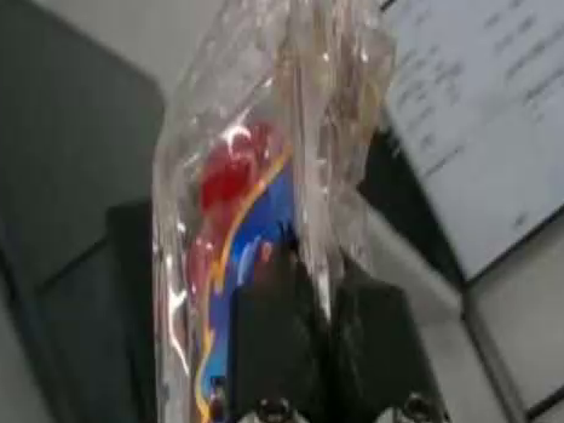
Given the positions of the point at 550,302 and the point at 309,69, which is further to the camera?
the point at 550,302

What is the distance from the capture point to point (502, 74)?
2740 millimetres

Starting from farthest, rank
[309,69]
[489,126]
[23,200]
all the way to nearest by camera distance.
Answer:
[489,126], [23,200], [309,69]

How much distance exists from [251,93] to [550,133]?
9.350 ft

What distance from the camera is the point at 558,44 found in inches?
106.56

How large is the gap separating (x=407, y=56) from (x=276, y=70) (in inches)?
108.37

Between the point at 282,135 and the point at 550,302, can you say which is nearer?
the point at 282,135

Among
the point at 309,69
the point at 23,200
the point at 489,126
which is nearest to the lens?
the point at 309,69

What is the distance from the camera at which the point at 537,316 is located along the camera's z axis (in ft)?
9.464

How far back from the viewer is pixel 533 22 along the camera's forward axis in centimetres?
271.7

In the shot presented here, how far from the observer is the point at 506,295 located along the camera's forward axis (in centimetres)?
290.2

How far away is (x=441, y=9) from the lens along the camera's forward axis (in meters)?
2.770

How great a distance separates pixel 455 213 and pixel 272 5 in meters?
2.751

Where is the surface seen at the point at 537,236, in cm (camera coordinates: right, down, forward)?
(122.5, 9.6, 287.3)

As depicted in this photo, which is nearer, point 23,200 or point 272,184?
point 272,184

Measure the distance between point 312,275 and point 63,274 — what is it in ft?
2.162

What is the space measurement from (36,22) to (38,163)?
0.929ft

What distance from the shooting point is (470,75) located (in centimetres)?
276.0

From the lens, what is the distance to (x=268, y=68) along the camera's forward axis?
0.142 m

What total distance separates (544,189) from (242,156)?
2.837 meters

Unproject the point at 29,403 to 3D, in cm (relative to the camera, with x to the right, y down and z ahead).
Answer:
(-38.7, 22.0, 87.2)

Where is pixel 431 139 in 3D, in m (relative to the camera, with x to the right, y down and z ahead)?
(0.690, -0.244, 2.787)

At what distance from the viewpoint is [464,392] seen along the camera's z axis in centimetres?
280.5
